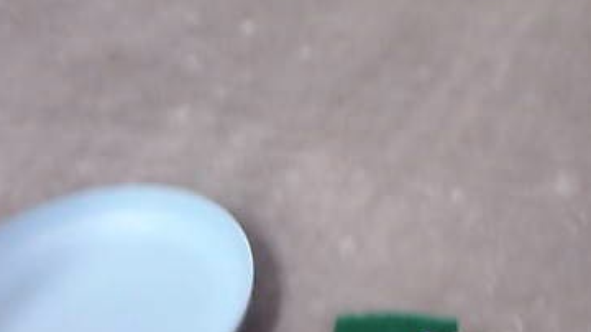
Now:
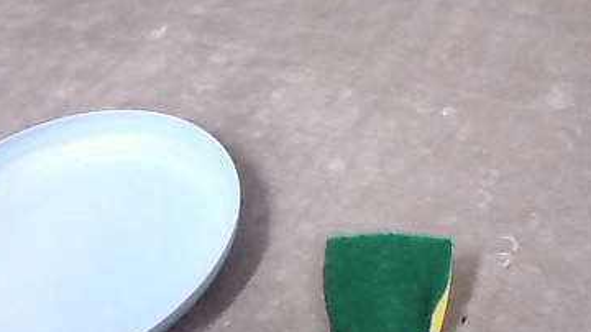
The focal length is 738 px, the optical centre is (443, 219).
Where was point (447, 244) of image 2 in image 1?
[454, 323]
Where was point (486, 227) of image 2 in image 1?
[492, 309]
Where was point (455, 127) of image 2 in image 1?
[464, 211]
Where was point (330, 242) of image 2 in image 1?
[340, 320]
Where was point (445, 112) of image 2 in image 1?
[454, 196]
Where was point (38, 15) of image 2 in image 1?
[67, 93]
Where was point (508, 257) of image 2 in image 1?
out of view
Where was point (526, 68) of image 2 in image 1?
[532, 155]
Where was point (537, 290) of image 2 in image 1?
out of view
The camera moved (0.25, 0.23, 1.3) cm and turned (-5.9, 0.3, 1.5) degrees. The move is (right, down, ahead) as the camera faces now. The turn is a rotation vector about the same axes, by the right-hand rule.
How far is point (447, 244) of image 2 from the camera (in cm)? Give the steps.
Match in image 1: (454, 323)
Lens distortion: small
Without the rotation = (454, 323) rotated by (5.9, -0.3, -1.5) degrees = (452, 246)
Shift in x = 452 - 447 = 5 px, too small to triangulate
Depth ≈ 38.5 cm
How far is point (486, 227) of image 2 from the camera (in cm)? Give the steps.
Match in image 1: (492, 309)
Lens distortion: small
Without the rotation = (492, 309) rotated by (5.9, -0.3, -1.5) degrees = (489, 231)
Shift in y = 231 - 227 = 4 px, too small to triangulate
Depth ≈ 43.4 cm
